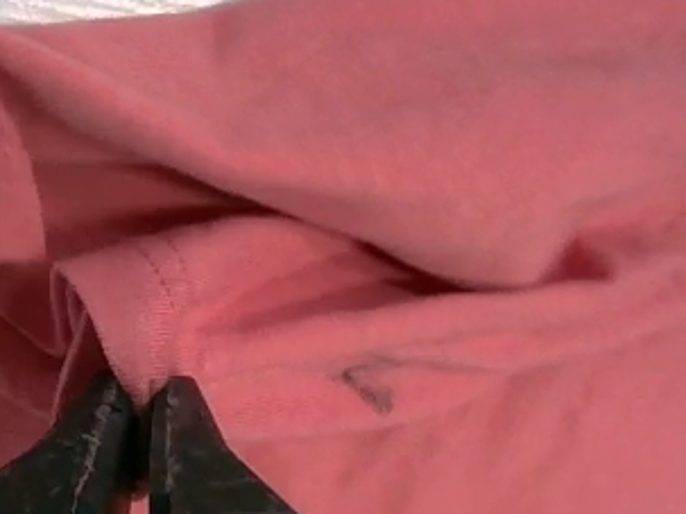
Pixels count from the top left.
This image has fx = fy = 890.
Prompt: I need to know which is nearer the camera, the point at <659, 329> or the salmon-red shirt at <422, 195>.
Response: the salmon-red shirt at <422, 195>

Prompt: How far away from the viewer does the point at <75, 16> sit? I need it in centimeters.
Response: 17.1 cm

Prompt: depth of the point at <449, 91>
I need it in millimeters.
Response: 195 mm

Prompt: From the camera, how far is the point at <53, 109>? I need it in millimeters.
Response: 154 mm

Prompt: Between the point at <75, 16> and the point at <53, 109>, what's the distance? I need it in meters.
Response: 0.027 m

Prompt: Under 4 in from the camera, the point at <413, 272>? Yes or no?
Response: no

